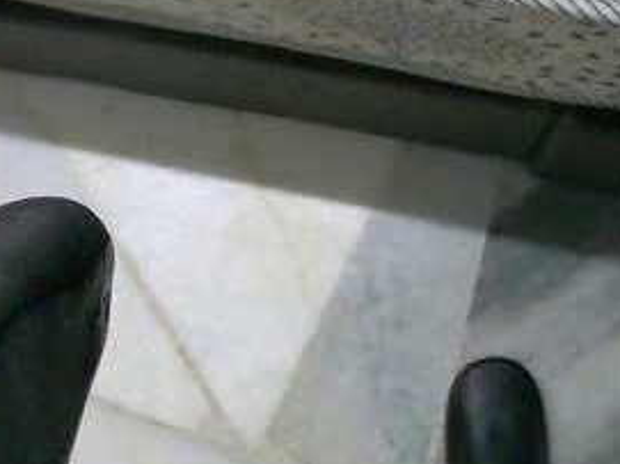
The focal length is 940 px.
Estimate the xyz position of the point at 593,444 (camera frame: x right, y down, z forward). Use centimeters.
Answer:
(19.0, 14.3, 62.1)

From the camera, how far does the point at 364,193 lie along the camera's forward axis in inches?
25.90

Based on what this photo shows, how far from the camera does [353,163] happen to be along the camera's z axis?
0.661m

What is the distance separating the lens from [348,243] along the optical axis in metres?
0.657

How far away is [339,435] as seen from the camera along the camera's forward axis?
0.648 meters

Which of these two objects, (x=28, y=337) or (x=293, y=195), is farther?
(x=293, y=195)

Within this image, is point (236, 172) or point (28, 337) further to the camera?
point (236, 172)

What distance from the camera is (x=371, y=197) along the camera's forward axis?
657 millimetres

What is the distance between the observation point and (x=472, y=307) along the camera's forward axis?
0.640 m

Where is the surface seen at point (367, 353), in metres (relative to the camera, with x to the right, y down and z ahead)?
(0.040, 0.085, 0.649)

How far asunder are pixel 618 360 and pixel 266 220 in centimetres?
26.1

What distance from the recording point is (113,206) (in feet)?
2.249

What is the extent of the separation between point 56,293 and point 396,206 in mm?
575

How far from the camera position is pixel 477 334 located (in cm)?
63.9

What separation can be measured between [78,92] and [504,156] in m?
0.316

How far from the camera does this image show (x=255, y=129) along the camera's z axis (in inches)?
26.57

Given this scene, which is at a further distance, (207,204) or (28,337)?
(207,204)

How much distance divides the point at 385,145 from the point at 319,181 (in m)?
0.054

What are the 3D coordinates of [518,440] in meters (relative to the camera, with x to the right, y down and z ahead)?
(0.122, 0.122, 0.544)

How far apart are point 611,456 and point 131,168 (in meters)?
0.392

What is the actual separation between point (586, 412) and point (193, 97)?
0.347 meters
